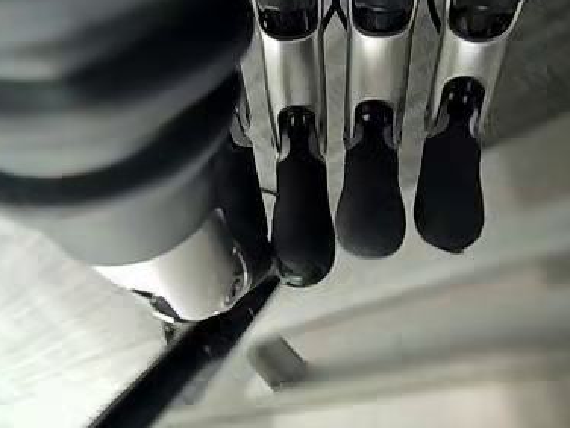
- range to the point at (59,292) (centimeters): 127.8
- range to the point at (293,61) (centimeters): 11.8
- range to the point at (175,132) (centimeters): 7.2
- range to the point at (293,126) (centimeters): 12.7
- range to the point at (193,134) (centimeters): 7.4
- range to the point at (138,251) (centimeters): 8.6
